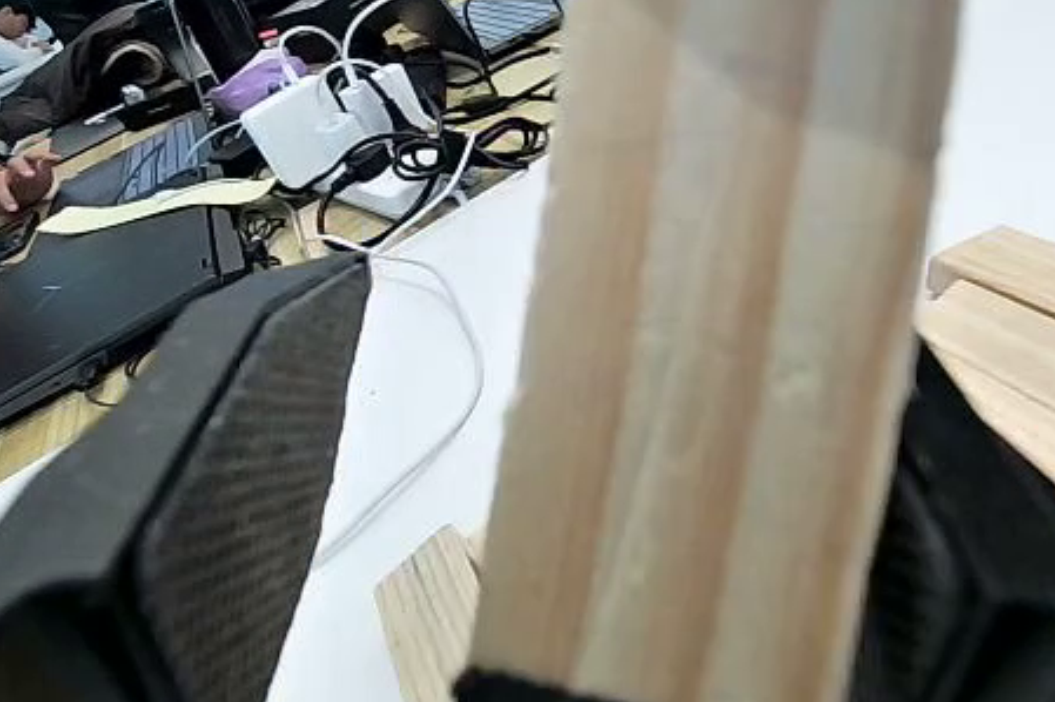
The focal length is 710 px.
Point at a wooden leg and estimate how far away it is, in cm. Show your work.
Pixel: (699, 454)
Edges: (538, 268), (907, 325)
Size in pixels = √((907 - 538)² + (325 - 268)²) = 373 px
True size ≈ 2.8 cm
Depth = focal length × true size / size in pixels = 710 × 2.8 / 373 = 5.3 cm
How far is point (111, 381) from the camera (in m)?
0.507
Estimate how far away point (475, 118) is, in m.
0.688
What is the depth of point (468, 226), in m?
0.497
